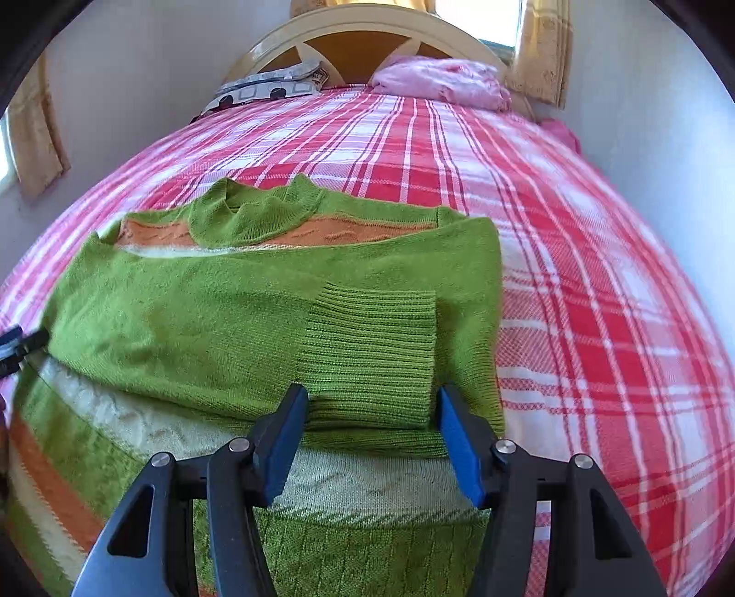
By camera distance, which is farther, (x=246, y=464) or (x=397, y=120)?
(x=397, y=120)

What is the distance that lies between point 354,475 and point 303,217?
0.196 m

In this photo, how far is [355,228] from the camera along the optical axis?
21.0cm

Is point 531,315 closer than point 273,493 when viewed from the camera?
No

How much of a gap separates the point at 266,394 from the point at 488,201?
269 mm

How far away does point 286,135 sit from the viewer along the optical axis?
428 millimetres

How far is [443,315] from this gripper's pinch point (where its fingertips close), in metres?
0.053

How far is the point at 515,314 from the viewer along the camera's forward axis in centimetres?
16.5

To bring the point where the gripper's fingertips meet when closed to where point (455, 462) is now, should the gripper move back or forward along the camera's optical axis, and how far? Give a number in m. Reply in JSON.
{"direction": "back", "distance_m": 0.045}

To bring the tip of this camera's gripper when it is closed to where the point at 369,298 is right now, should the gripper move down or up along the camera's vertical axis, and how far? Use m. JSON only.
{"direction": "up", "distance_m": 0.046}

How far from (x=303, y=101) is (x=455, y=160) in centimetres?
80.1

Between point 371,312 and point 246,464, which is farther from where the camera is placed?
point 371,312

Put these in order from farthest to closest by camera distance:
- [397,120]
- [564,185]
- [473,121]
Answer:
[473,121] > [397,120] > [564,185]

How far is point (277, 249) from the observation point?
0.624ft

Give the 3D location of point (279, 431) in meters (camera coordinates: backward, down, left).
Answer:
(-0.081, 0.037, 0.029)

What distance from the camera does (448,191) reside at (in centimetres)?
26.5

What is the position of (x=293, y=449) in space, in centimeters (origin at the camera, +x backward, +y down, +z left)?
(-8.8, 4.6, 2.6)

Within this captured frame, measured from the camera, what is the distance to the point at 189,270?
16.2 cm

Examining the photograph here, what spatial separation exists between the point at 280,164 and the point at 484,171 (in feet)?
0.842

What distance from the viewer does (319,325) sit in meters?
0.136

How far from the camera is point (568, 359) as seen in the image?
14.3 centimetres

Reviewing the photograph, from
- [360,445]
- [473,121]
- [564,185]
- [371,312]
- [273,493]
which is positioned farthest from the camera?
[473,121]

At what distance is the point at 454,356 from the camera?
0.124 metres

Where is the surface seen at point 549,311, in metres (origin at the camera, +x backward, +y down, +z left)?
(-0.167, -0.004, -0.124)

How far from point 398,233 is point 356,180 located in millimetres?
113

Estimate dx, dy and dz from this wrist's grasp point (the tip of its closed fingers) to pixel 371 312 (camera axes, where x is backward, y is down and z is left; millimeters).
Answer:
(-10, -38, 0)

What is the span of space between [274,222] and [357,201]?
0.238 ft
